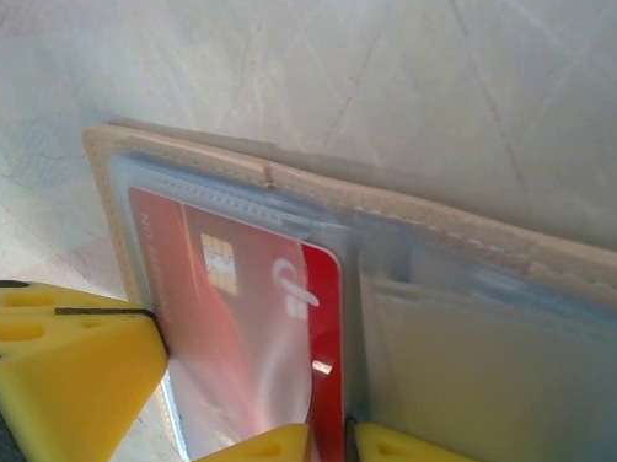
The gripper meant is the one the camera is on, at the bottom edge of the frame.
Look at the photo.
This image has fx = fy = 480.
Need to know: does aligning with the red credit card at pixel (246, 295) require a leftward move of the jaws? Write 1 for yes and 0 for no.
1
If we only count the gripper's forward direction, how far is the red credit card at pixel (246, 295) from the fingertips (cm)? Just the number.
1.1
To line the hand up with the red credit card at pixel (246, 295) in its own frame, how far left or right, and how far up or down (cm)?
left by 1.5 and up by 2.8
